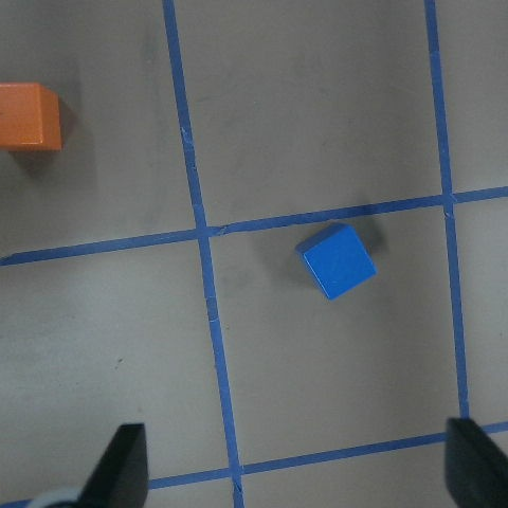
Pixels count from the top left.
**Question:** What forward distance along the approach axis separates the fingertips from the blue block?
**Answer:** 0.265 m.

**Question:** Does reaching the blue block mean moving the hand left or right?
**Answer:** Right.

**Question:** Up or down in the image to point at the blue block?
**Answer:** Up.

